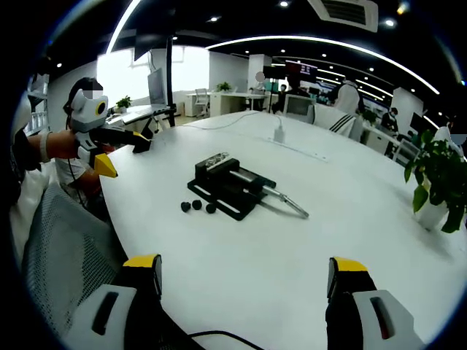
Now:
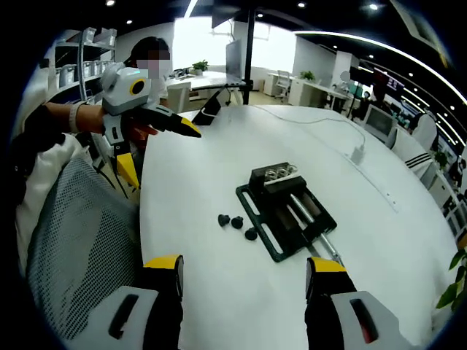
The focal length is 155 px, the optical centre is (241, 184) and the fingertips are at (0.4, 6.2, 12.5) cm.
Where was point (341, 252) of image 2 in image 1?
[285, 193]
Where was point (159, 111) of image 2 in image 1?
[115, 129]
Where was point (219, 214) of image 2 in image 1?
[181, 203]
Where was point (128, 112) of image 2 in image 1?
[92, 131]
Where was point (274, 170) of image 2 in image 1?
[212, 159]
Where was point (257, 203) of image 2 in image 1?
[207, 188]
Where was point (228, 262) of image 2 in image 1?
[201, 233]
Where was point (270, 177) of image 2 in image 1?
[210, 164]
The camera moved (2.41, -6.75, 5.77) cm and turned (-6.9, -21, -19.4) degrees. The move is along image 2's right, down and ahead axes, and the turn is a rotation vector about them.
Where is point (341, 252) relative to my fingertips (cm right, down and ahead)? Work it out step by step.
Match in image 1: (285, 193)
Lens distortion: too large to triangulate
Estimated depth ≈ 20.2 cm
Right of the camera ≈ 16.7 cm
Down from the camera ≈ 11.5 cm
From the fingertips = (right, down, depth) - fingertips = (16.7, 11.5, 20.2) - (0.4, 6.2, 12.5) = (16.3, 5.3, 7.7) cm
Would closing now pinch that exact spot? no
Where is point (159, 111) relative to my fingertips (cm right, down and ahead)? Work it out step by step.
Match in image 1: (115, 129)
Lens distortion: too large to triangulate
Estimated depth ≈ 21.4 cm
Right of the camera ≈ -13.9 cm
Down from the camera ≈ -12.4 cm
From the fingertips = (right, down, depth) - fingertips = (-13.9, -12.4, 21.4) - (0.4, 6.2, 12.5) = (-14.3, -18.6, 8.9) cm
Would closing now pinch that exact spot? no
